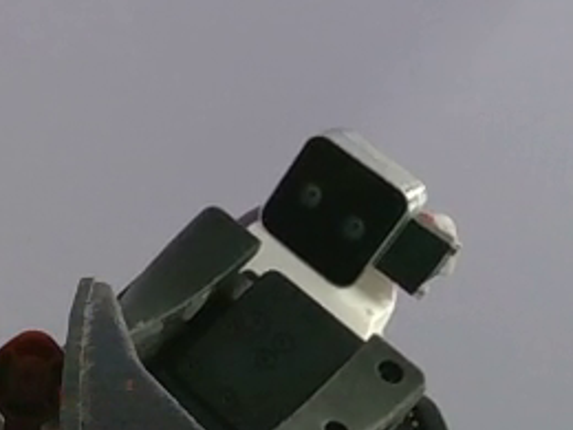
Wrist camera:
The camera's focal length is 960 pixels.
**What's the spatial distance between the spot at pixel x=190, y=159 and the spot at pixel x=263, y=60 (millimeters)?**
approx. 104 mm

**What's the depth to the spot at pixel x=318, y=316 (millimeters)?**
approx. 306 mm

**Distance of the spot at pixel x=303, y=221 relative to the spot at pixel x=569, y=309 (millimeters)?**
approx. 546 mm

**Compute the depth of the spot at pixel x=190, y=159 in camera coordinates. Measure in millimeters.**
approx. 817 mm

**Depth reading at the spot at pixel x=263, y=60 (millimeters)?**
approx. 822 mm

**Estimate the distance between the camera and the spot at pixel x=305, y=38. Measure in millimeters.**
approx. 824 mm

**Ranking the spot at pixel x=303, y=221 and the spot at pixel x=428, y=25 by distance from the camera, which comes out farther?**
the spot at pixel x=428, y=25

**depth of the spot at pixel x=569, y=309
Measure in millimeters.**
approx. 825 mm

